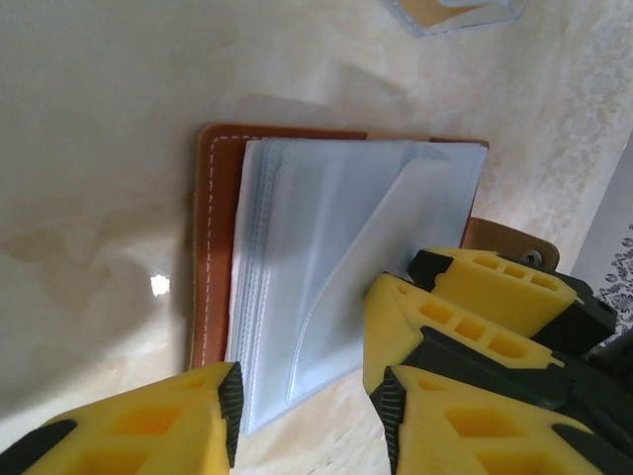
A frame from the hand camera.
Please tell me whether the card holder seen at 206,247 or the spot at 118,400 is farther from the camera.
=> The card holder seen at 206,247.
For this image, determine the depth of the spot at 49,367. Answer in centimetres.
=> 8.6 centimetres.
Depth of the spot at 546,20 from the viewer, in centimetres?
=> 19.7 centimetres.
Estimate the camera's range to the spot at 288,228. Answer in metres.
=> 0.108 metres.
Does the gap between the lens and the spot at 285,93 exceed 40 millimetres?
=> Yes.
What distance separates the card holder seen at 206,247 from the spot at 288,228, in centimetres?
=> 2.3 centimetres.
